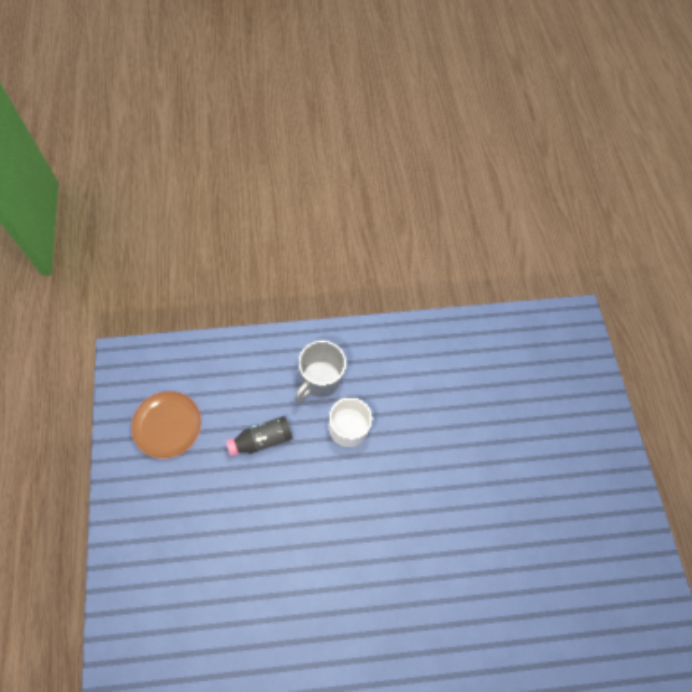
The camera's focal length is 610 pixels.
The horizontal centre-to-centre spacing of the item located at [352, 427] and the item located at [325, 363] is 117 mm.
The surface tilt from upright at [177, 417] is 90°.
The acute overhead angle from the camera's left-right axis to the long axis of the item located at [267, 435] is 22°.
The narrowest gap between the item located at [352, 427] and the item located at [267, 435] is 74 mm.
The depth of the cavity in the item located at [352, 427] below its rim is 64 mm.
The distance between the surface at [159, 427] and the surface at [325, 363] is 358 mm.
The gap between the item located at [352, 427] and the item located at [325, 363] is 33 mm.
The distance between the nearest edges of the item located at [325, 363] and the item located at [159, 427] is 188 mm.
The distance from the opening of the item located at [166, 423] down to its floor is 13 mm.
